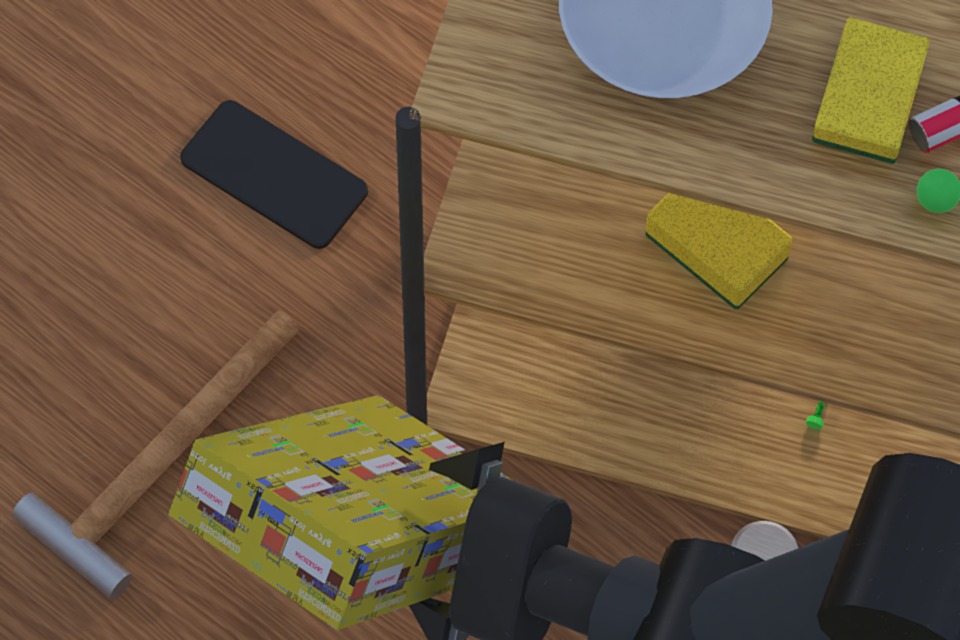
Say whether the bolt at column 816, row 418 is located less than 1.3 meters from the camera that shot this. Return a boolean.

false

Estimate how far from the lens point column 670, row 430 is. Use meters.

2.55 meters

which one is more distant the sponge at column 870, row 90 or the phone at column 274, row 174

the phone

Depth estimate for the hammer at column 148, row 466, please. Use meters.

2.52 meters

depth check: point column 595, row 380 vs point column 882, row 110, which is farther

point column 595, row 380

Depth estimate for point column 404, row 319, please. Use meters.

2.35 meters

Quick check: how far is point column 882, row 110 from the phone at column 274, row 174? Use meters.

0.75 meters

